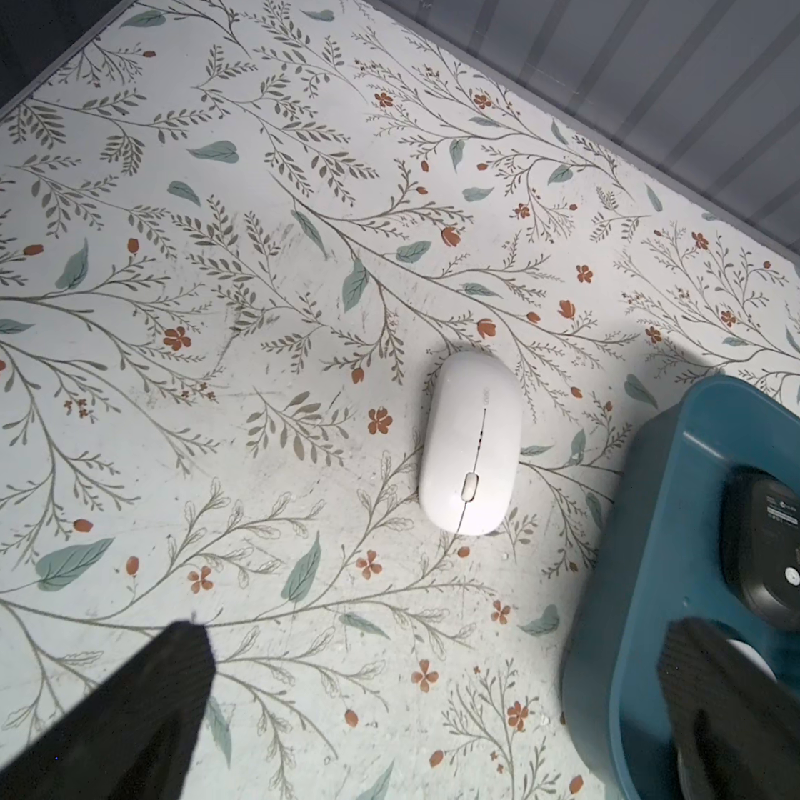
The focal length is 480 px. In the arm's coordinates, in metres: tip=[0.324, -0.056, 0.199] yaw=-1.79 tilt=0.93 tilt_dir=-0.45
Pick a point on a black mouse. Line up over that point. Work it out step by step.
Black mouse: pixel (772, 551)
Where the gripper would land: (327, 617)
Offset right in the image ≈ 0.281 m
Offset up in the image ≈ 0.035 m
Image right, in the arm's axes = (cos(yaw), sin(yaw)) = (cos(-1.79), sin(-1.79)) = (-0.217, -0.976)
Image up, in the arm's axes = (-sin(yaw), cos(yaw)) = (0.976, -0.217)
Move = offset right * image right + offset up * image up = 0.281 * (-0.217, -0.976) + 0.035 * (0.976, -0.217) = (-0.027, -0.282) m
New position = tip + move = (0.324, -0.056) + (-0.027, -0.282) = (0.297, -0.338) m
Length of the move = sqrt((-0.027)^2 + (-0.282)^2) = 0.283 m
Already lined up (within 0.02 m)? 0.283 >= 0.02, so no
